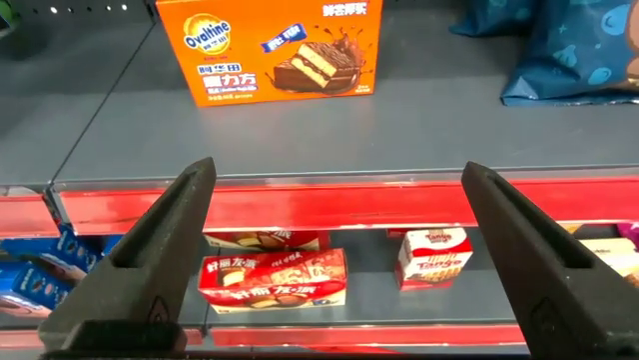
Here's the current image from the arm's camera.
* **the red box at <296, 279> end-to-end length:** 239 millimeters
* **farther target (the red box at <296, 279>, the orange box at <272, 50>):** the red box
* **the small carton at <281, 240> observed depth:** 625 millimeters
